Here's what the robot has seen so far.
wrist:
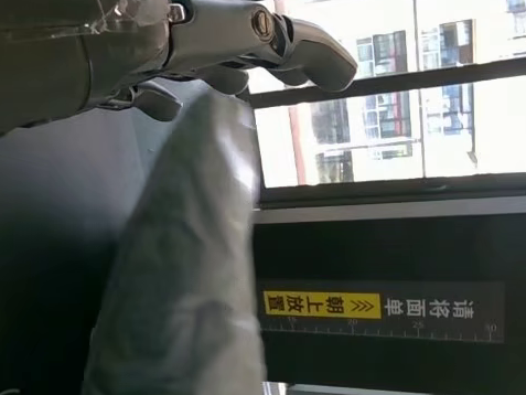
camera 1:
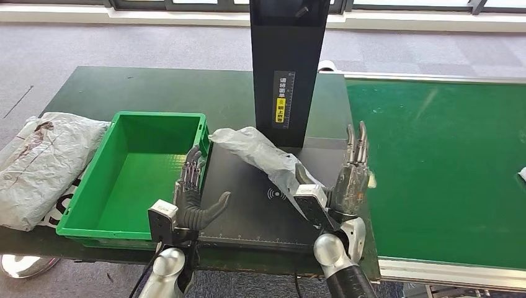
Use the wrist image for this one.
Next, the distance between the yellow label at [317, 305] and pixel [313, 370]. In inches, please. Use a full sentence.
The distance separating the yellow label at [317, 305] and pixel [313, 370] is roughly 2.2 inches.

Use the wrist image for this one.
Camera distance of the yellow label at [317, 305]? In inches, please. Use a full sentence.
The estimated depth of the yellow label at [317, 305] from the camera is 14.0 inches.

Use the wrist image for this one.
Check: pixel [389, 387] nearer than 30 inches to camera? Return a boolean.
True

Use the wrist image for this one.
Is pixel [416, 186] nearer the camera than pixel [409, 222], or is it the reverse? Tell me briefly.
Depth-wise, of pixel [416, 186] and pixel [409, 222], the nearer is pixel [409, 222].

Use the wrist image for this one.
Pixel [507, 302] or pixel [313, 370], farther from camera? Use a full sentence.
In terms of distance to the camera, between pixel [507, 302] and pixel [313, 370] the larger belongs to pixel [313, 370].

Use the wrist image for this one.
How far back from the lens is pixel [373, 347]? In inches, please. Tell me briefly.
The z-distance from the camera to pixel [373, 347] is 13.9 inches.

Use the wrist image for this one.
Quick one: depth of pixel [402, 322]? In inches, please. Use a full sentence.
The estimated depth of pixel [402, 322] from the camera is 13.4 inches.

